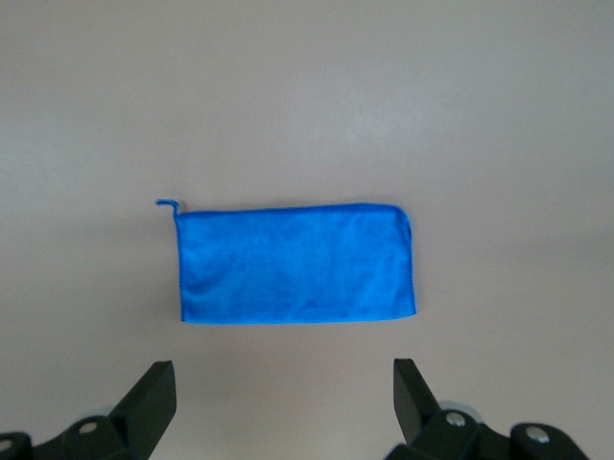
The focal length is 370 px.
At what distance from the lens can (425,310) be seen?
0.47m

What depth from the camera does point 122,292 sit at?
1.564 feet

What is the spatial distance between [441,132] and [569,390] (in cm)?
38.6

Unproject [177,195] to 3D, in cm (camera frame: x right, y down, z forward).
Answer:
(-16.2, -4.4, 45.4)

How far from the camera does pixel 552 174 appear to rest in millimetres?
441

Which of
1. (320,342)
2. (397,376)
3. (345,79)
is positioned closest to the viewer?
(397,376)

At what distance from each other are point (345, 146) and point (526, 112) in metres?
0.21

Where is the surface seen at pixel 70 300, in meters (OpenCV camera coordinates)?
(-0.311, 0.090, 0.479)

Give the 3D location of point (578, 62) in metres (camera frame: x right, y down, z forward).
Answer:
(0.305, -0.192, 0.418)

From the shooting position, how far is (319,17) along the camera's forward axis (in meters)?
0.41

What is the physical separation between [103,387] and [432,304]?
1.489 feet

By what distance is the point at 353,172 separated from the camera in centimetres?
44.5

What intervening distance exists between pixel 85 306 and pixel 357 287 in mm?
353

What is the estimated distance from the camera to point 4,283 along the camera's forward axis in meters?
0.47

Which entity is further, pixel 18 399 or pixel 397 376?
pixel 18 399

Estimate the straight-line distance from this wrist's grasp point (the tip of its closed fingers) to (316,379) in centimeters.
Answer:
35.9

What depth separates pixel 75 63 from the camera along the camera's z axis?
427mm

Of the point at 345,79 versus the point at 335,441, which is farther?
the point at 335,441

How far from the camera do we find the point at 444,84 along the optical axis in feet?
1.40

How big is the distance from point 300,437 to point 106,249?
1.187 feet

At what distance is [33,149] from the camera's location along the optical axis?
44.5 cm

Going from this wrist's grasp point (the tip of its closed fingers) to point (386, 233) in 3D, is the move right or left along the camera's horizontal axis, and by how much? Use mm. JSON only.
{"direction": "right", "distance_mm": 104}

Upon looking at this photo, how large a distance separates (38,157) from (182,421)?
389mm

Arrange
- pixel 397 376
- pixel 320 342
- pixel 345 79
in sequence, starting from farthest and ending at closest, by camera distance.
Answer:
pixel 320 342 → pixel 345 79 → pixel 397 376

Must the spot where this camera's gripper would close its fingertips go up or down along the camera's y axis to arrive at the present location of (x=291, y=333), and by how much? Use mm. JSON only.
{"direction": "down", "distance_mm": 74}

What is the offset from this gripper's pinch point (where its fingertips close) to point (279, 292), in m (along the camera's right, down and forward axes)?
(-0.027, 0.018, 0.307)

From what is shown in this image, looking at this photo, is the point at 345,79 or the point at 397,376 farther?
the point at 345,79
